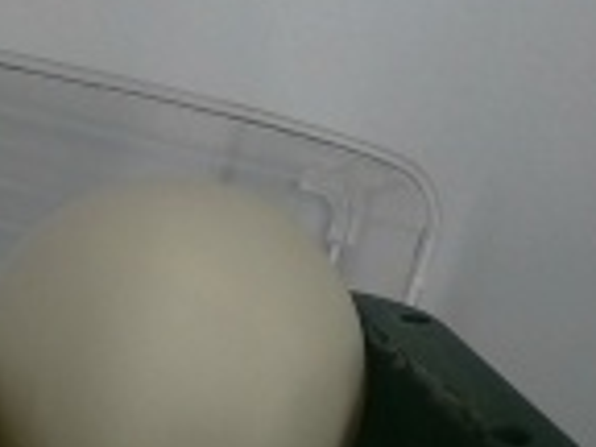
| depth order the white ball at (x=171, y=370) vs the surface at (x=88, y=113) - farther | the surface at (x=88, y=113) |
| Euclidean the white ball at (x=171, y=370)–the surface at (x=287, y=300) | 14 mm |
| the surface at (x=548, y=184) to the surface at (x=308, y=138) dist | 57 mm |
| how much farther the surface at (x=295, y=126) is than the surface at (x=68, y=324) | 141 mm |
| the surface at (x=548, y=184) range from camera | 232 mm |
